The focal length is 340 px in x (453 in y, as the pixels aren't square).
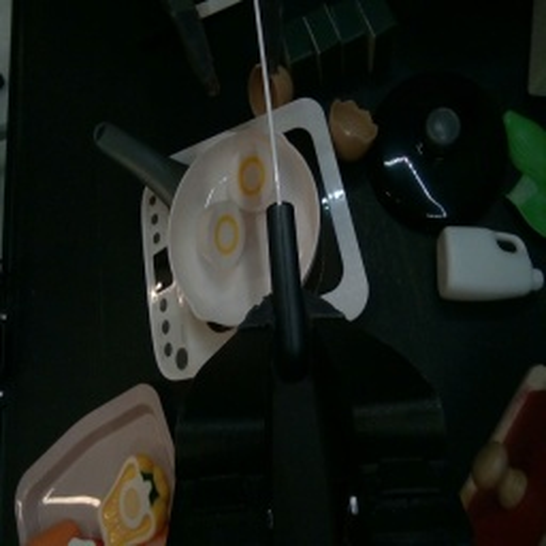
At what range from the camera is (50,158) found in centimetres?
37.9

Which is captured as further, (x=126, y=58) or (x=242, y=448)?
(x=126, y=58)

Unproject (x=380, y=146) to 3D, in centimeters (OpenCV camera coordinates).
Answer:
(9.4, -8.3, 29.0)

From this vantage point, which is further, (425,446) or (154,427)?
(154,427)

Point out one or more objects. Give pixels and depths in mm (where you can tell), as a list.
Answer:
- fried egg (227, 233): 260 mm
- black handle (284, 239)

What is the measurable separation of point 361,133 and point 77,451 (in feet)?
1.035

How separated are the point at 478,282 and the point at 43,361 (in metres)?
0.379

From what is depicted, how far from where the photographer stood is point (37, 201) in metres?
0.367

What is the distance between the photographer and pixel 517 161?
271mm

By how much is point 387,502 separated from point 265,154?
0.207 meters

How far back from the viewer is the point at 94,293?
322mm

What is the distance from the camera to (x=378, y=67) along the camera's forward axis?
1.023 feet

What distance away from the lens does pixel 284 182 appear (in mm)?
259

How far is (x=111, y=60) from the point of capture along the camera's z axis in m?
0.393

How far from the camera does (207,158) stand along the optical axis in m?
0.257

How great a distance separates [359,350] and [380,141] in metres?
0.233

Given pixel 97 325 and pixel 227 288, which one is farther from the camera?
pixel 97 325

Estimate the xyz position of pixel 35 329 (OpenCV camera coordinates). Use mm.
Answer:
(-234, 41, 327)
